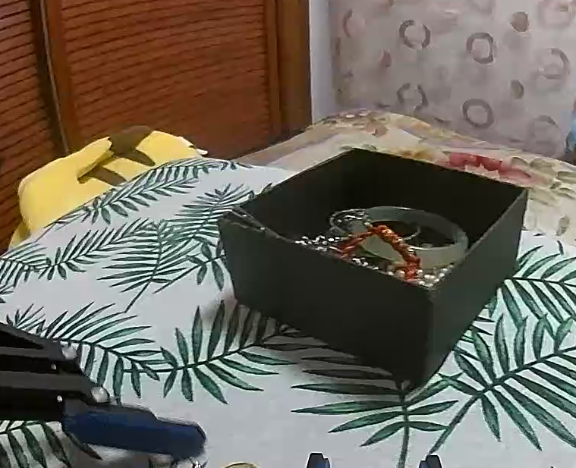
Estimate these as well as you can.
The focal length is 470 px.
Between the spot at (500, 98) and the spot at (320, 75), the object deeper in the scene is the spot at (320, 75).
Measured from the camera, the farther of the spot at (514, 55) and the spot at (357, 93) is the spot at (357, 93).
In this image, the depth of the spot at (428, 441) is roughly 0.17 metres.
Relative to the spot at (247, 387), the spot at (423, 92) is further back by 1.92 metres.
